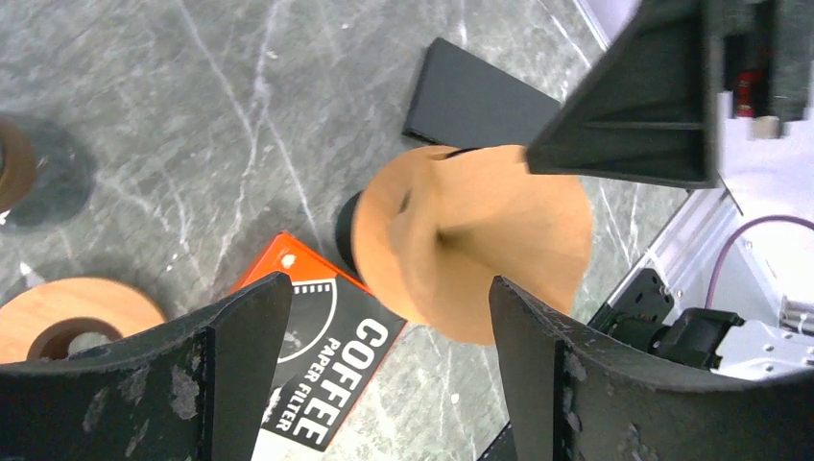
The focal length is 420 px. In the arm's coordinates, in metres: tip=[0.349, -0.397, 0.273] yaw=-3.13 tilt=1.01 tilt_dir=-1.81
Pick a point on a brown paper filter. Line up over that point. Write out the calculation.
Brown paper filter: pixel (462, 220)
Where the gripper would land: (306, 270)
Offset right in the image ~ 0.068 m
Offset up in the image ~ 0.032 m
Image right, in the arm's axes = (cos(yaw), sin(yaw)) = (cos(-3.13), sin(-3.13)) = (-1.000, -0.012)
Image up, in the arm's axes = (-sin(yaw), cos(yaw)) = (0.012, -1.000)
Move = offset right * image right + offset up * image up = 0.068 * (-1.000, -0.012) + 0.032 * (0.012, -1.000) = (-0.068, -0.033) m
Goal = tip + move = (0.349, -0.397) + (-0.068, -0.033) = (0.281, -0.430) m
Length of the move = sqrt((-0.068)**2 + (-0.033)**2) = 0.076 m
Lined up to begin with (within 0.02 m)? 0.076 >= 0.02, so no
